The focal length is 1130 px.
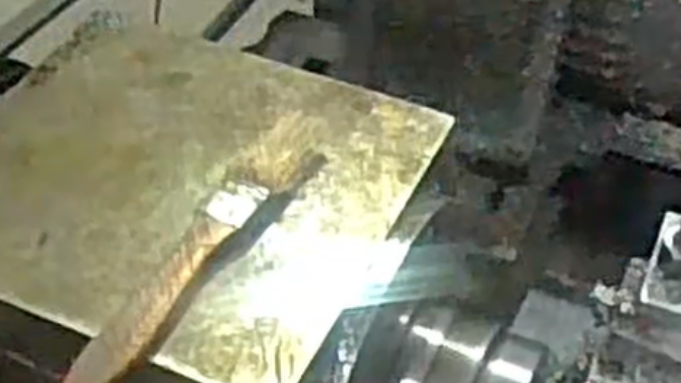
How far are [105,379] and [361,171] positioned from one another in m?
0.128

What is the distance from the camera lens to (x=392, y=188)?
16.69 inches

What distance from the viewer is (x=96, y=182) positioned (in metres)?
0.430

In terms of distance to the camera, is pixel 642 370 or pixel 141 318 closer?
pixel 141 318

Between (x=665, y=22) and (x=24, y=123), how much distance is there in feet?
1.186

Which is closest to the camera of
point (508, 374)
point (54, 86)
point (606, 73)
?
point (508, 374)

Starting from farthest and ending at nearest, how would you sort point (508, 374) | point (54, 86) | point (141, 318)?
point (54, 86), point (508, 374), point (141, 318)

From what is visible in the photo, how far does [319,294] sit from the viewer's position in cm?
38.8

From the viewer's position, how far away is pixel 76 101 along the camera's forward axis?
46.3 centimetres

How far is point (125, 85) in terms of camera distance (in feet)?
1.535

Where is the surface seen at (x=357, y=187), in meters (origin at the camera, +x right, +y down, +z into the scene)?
(0.006, -0.002, 0.424)

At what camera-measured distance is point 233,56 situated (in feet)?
1.564

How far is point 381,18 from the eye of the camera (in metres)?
0.632

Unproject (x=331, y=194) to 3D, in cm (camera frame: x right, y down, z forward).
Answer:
(-0.4, 0.1, 41.9)

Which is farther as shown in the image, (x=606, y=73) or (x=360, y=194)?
(x=606, y=73)

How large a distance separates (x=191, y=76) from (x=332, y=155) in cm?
7.7

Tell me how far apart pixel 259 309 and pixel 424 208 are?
0.084 m

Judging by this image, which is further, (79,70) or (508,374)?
(79,70)

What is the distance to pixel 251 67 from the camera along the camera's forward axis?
0.470 metres

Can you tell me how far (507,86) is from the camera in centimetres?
63.5

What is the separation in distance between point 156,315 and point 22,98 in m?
0.140

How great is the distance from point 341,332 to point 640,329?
6.46 inches

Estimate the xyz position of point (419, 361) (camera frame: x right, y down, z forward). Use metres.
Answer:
(0.029, 0.063, 0.418)
